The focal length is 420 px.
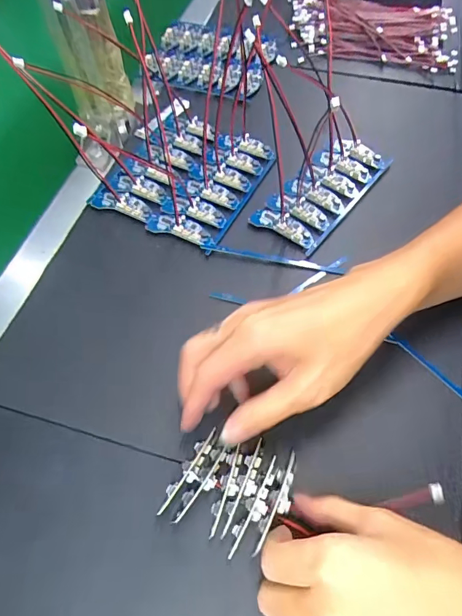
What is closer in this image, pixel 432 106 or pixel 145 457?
pixel 145 457

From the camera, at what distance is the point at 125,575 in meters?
0.28

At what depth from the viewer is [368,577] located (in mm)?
193

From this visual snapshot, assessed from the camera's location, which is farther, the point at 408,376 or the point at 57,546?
the point at 408,376

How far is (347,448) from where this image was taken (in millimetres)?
306

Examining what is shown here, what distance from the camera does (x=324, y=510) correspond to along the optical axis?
0.26 meters

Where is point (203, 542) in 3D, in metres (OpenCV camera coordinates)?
(-0.018, 0.153, 0.281)

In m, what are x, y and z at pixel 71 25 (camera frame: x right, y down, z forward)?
(-0.135, -0.239, 0.356)

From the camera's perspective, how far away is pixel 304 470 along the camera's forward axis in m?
0.30

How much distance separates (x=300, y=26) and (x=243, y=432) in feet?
1.77

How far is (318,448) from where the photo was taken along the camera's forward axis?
30.6cm

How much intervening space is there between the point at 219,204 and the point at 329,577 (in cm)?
31.8

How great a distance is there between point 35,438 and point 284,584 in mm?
199

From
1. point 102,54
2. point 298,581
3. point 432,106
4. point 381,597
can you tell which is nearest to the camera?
point 381,597

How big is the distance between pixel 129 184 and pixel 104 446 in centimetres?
25.3

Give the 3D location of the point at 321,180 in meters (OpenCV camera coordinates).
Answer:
(0.090, -0.128, 0.418)

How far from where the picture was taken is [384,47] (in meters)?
0.53

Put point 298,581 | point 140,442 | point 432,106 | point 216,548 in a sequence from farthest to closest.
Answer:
1. point 432,106
2. point 140,442
3. point 216,548
4. point 298,581

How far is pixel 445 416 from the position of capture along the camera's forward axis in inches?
12.16

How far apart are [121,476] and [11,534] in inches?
3.08

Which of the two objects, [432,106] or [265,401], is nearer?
[265,401]

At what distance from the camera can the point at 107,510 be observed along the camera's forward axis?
29.5 centimetres

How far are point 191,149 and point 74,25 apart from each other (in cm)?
15.0
